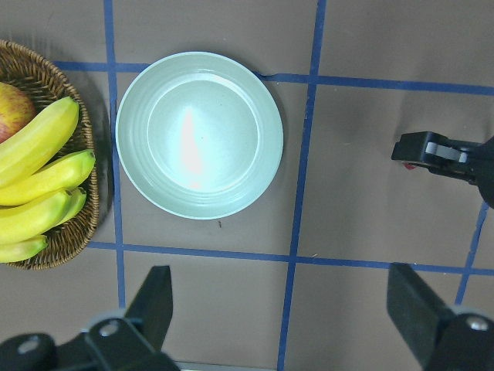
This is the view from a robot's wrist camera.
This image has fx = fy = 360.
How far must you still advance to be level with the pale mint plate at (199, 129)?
That'd be 11.6 inches.

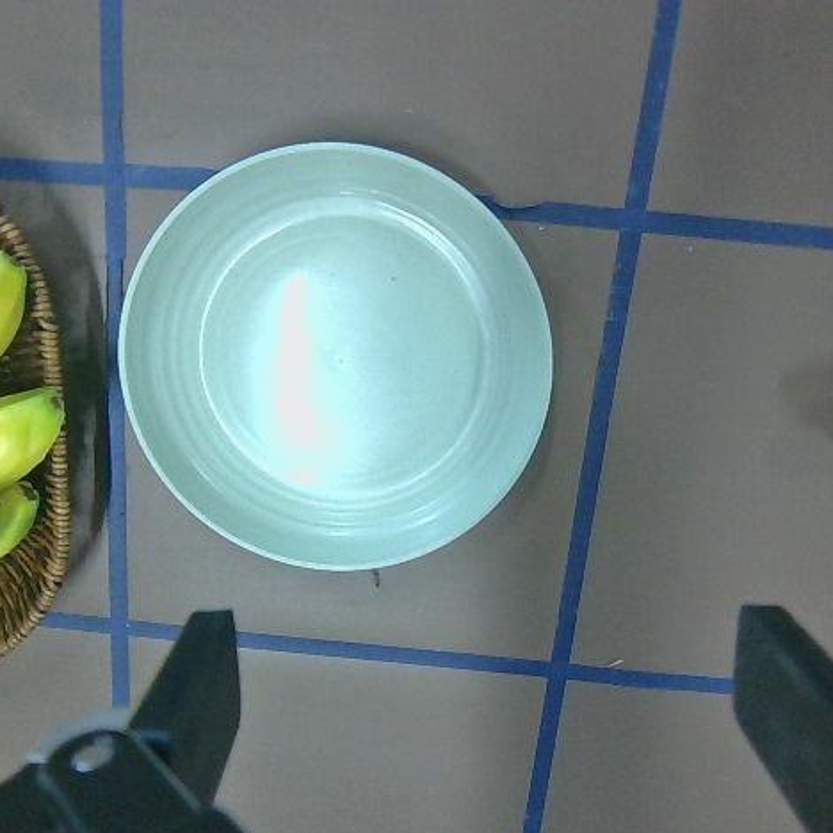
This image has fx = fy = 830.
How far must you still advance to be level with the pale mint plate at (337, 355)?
That'd be 9.7 inches.

